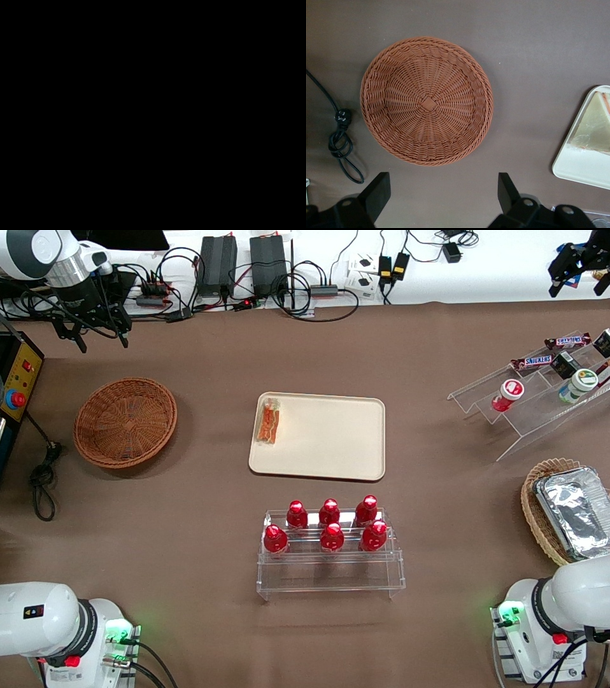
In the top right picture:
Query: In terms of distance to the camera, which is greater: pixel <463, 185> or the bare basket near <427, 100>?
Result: pixel <463, 185>
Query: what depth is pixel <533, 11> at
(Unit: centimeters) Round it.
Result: 39
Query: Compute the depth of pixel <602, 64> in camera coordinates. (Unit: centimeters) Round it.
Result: 42
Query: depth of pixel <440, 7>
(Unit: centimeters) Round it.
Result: 39
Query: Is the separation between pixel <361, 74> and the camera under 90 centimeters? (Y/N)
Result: Y
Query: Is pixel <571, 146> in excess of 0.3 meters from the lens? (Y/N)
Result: Y
